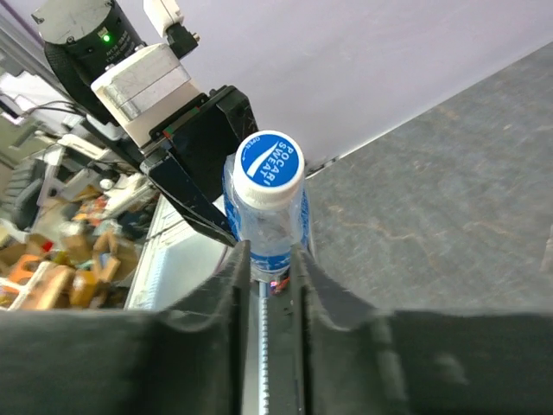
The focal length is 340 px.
Operator: Hey, if the robot just pushed the gripper straight forward, would it end up more than 1 cm off from the white-and-blue cap at <268, 176>? Write 1 for yes and 0 for no.
Robot: 1
Operator: In a straight line, is the blue label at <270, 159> within 6.2 cm of where the gripper's fingertips are? Write 1 for yes and 0 for no.
Robot: 1
